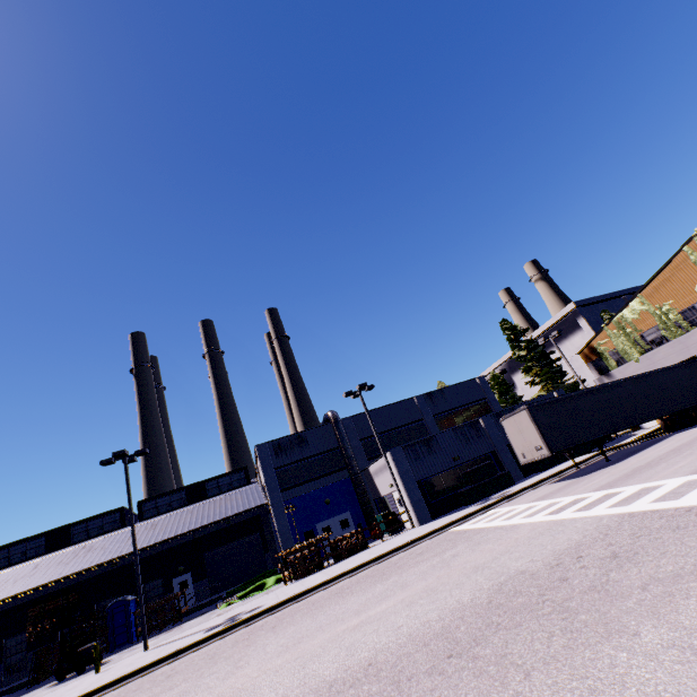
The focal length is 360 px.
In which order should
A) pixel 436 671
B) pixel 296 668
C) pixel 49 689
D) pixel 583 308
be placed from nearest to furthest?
pixel 436 671 < pixel 296 668 < pixel 49 689 < pixel 583 308

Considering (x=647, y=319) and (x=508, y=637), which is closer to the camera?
(x=508, y=637)

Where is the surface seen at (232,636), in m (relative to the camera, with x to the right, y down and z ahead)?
(-4.63, 11.49, 14.39)

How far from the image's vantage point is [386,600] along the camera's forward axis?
10.6 m

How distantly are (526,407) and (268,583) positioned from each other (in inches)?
799

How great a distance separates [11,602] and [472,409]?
4279cm

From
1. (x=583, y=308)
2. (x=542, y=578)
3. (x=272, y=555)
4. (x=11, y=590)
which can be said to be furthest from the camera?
(x=583, y=308)

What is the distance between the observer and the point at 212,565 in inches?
1286

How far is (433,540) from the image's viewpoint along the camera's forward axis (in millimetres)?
17558

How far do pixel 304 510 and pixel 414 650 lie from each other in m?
24.6

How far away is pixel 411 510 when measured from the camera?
23.6 m

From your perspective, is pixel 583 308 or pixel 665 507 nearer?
pixel 665 507

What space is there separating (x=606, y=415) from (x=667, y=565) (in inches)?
709

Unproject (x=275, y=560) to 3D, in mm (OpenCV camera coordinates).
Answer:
(-6801, 19731, 33466)

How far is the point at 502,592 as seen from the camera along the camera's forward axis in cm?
768

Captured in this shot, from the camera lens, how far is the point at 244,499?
106 feet

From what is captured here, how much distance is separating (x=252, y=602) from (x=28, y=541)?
27790mm

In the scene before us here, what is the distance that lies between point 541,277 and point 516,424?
47.6 m

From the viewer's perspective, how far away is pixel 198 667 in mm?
11802

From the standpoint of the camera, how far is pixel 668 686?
360 cm

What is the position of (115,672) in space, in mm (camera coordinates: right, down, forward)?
(-9776, 13654, 15190)

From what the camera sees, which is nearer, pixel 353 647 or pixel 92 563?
pixel 353 647

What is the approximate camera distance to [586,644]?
188 inches
